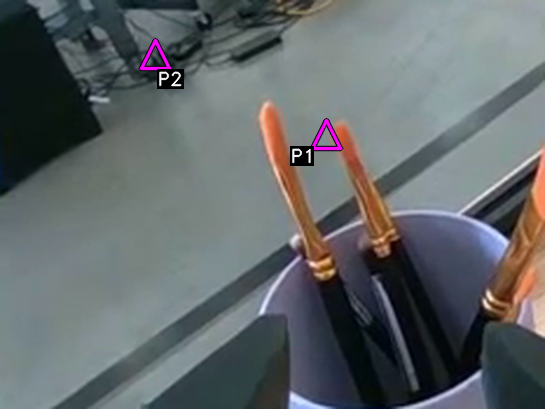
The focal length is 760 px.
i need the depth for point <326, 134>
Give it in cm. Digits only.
217
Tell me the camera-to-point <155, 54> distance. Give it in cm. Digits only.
288
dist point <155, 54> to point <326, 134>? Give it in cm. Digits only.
100
